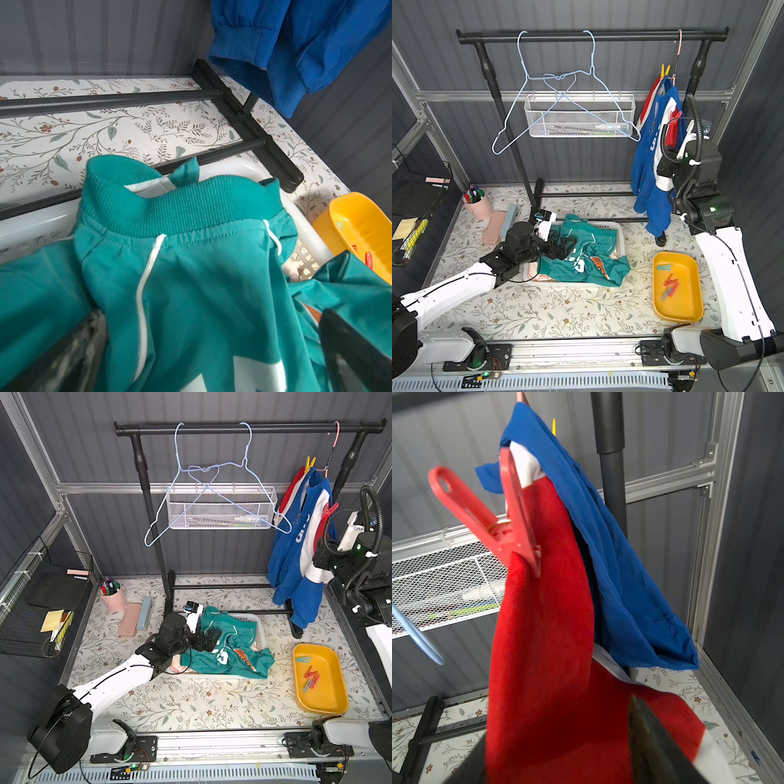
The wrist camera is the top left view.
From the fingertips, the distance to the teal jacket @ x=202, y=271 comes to 1.6 inches.
